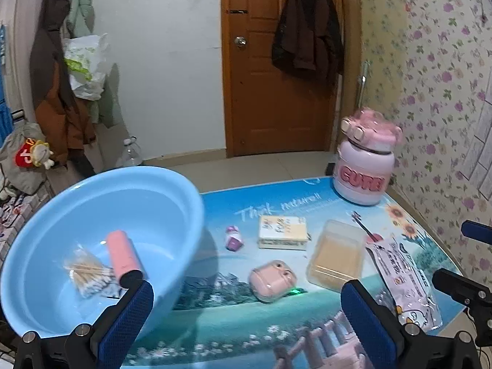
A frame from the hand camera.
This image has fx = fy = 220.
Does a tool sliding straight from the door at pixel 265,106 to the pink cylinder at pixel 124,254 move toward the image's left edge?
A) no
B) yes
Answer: B) yes
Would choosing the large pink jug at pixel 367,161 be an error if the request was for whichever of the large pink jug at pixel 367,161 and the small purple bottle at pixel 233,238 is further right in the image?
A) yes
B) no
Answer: B) no
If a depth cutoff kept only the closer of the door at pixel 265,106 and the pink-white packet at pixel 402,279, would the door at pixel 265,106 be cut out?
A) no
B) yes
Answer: B) yes
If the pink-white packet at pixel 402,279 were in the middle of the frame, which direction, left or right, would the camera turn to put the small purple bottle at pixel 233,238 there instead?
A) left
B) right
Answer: A) left
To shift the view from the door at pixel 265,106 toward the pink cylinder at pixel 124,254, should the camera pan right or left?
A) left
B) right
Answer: A) left
